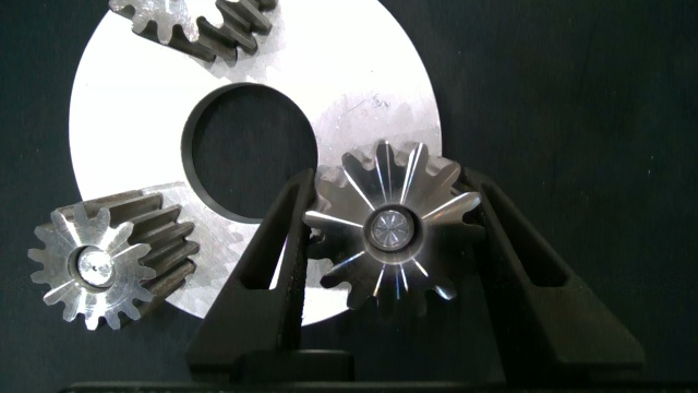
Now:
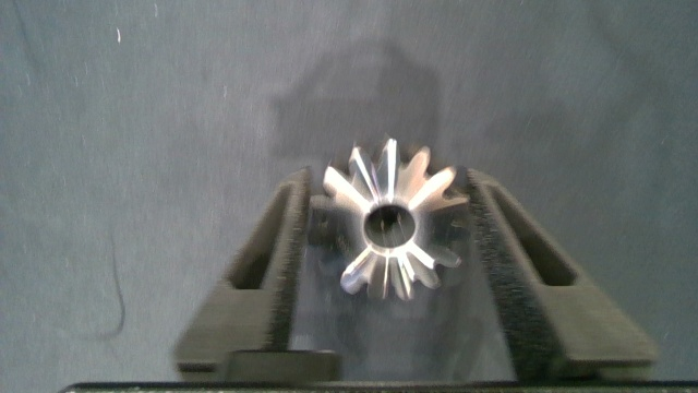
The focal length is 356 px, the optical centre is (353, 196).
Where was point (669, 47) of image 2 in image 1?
out of view
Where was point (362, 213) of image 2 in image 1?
moved
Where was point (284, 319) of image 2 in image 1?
on the gripper
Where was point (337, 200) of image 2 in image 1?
moved
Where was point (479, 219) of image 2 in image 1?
on the gripper
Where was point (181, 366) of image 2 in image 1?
on the gripper
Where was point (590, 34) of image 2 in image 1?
out of view
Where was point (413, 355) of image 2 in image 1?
out of view
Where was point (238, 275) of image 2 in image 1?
on the gripper
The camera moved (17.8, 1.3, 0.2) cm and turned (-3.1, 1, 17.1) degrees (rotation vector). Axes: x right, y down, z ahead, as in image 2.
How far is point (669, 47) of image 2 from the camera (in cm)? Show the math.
In image 1: out of view, so can't triangulate
Depth by eye ~ 12.5 cm
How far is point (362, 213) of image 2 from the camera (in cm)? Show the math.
In image 1: it moved, so can't triangulate
Depth by eye ~ 10.4 cm
